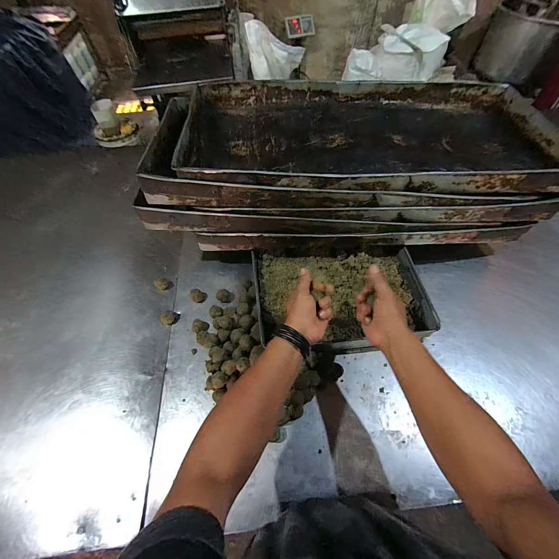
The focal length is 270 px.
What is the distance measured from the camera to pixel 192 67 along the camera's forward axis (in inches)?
77.72

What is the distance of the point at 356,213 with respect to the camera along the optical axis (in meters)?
0.570

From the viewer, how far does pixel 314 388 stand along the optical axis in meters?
0.530

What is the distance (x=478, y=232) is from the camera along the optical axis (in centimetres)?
62.5

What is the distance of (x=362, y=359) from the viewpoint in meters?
0.569

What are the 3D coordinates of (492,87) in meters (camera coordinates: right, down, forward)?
(0.557, -0.501, 0.710)

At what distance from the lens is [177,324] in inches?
24.86

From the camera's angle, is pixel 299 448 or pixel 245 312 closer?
pixel 299 448

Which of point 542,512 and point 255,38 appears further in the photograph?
point 255,38

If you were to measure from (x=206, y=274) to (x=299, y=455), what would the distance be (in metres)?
0.459

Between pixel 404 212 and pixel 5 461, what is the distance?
902 mm

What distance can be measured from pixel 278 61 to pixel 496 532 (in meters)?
2.342

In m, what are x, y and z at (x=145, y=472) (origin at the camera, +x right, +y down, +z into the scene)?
(-0.237, 0.341, 0.481)

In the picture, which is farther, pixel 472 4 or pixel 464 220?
pixel 472 4

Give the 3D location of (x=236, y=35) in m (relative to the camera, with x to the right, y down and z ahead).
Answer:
(-0.323, -1.833, 2.041)

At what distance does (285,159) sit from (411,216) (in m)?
0.299

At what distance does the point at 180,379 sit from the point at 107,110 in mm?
2102

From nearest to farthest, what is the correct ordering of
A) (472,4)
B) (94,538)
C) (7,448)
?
(94,538), (7,448), (472,4)

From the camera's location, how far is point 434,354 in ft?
1.891

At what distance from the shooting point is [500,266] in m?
0.679

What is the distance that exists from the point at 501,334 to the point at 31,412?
98.4cm

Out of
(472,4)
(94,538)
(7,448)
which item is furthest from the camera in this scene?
(472,4)

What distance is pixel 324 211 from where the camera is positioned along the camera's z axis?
1.858ft
